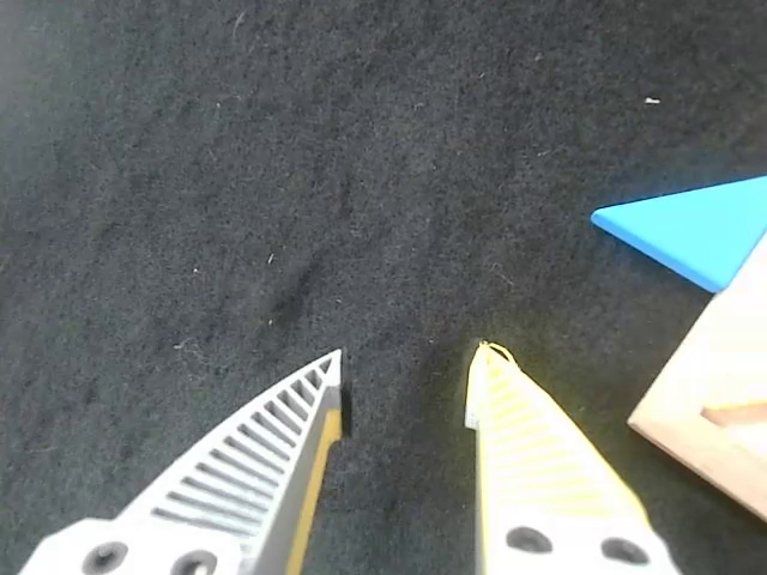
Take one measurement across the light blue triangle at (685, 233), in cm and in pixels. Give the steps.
Actual span: about 2.2 cm
Opposite edges: (677, 193), (695, 284)
Span in pixels = sqrt((695 - 677)^2 + (284 - 193)^2) = 93 px
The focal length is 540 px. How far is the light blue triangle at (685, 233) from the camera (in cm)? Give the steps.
Depth = focal length * actual span / span in pixels = 540 * 2.2 / 93 = 12.8 cm
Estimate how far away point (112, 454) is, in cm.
16.0
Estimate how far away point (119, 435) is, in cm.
16.0
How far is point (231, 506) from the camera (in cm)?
8.4
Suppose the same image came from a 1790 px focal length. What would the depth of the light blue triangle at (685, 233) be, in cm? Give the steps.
Depth = focal length * actual span / span in pixels = 1790 * 2.2 / 93 = 42.3 cm
